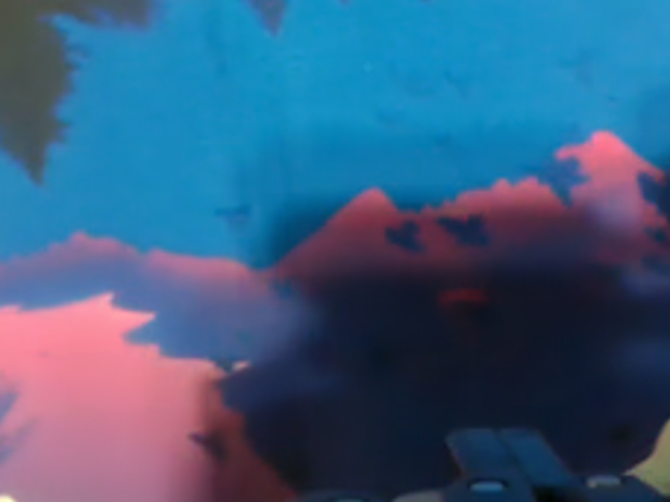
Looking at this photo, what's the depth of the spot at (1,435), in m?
0.430m
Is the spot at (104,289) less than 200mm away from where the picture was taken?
nope
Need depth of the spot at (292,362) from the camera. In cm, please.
43.3cm
